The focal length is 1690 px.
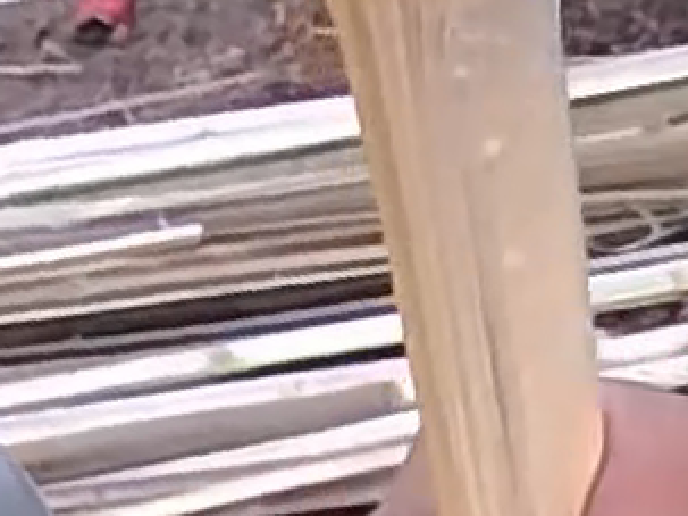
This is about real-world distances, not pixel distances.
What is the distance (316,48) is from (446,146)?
1297 mm

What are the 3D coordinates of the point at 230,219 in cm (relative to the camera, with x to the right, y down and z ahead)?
(-8.5, -2.9, 125.9)

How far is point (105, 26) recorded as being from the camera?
165.8 centimetres

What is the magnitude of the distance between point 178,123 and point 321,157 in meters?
0.20

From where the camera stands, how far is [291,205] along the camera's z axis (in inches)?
49.06

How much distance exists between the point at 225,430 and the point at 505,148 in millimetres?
974

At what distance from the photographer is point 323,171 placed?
1262 millimetres

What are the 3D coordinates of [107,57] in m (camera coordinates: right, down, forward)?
(-0.228, -0.192, 1.629)

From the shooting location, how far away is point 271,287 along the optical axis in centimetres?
121.4

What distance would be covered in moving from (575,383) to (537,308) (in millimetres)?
13

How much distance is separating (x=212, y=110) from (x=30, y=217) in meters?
0.21

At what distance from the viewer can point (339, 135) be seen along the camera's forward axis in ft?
4.32

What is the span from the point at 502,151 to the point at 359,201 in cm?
105.5

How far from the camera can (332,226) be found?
1229mm

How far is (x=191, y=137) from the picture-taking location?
1390 millimetres

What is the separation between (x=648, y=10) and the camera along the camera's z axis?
1466 mm

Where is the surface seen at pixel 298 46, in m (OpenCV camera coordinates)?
(-0.040, -0.181, 1.474)

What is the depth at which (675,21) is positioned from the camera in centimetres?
146.5
